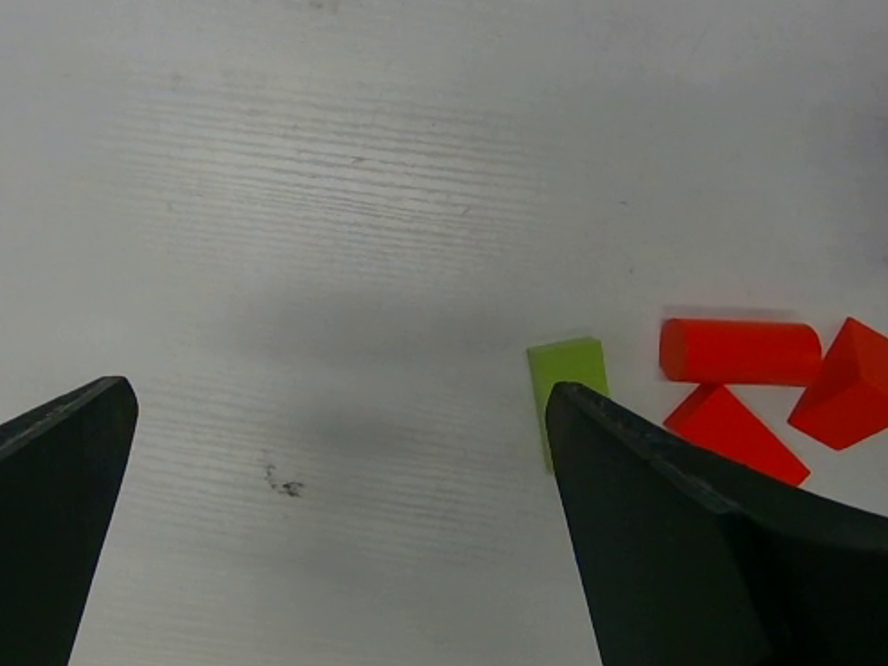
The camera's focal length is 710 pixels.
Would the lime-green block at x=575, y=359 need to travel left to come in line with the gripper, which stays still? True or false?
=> true
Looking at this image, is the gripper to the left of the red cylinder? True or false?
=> true
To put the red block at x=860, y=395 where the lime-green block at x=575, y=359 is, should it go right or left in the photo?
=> left
